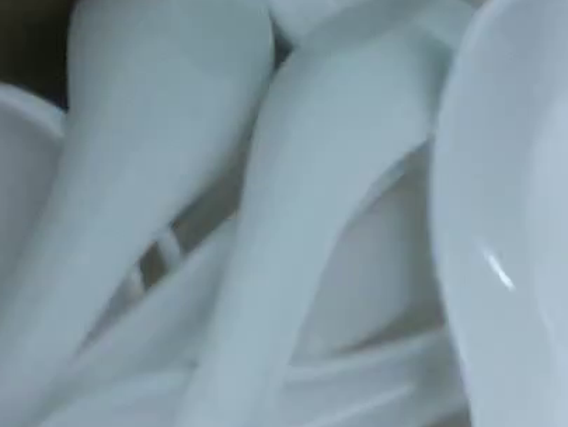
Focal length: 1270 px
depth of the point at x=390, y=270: 195mm
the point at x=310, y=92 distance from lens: 197mm
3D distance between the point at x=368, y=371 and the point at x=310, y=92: 44mm
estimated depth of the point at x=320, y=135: 192mm
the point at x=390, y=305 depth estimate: 195mm
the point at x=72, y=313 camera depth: 186mm
